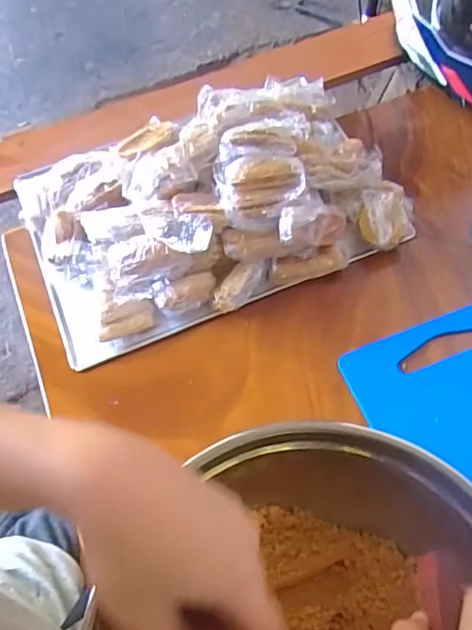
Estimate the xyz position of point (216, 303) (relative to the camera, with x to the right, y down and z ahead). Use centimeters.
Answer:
(-2.3, -1.4, 63.6)

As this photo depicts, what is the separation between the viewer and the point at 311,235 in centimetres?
60.4

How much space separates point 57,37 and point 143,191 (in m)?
1.873

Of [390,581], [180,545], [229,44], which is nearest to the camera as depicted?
[180,545]

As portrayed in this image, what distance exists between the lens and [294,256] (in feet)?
2.110

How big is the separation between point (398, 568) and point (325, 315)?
0.920 feet

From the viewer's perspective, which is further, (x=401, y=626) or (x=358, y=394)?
(x=358, y=394)

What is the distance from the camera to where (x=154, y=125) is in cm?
70.1

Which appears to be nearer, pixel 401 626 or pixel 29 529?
pixel 401 626

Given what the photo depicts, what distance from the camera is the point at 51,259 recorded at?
0.653 meters

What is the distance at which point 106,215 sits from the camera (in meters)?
0.643

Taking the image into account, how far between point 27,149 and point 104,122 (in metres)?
0.118

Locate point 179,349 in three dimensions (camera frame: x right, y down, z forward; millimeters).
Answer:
(-64, 39, 618)

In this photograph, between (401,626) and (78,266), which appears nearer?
(401,626)

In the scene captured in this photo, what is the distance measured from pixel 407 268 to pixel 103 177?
38.6 cm

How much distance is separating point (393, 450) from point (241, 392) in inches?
8.90

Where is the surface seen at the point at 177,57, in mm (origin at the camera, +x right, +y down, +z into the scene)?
(-214, -945, 2011)

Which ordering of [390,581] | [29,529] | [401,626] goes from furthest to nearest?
[29,529] → [390,581] → [401,626]

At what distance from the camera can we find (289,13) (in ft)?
6.989

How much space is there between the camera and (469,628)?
0.291 metres

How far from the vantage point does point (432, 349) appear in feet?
2.010

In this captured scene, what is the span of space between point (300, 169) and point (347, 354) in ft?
0.697

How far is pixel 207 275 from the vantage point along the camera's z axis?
0.644 m
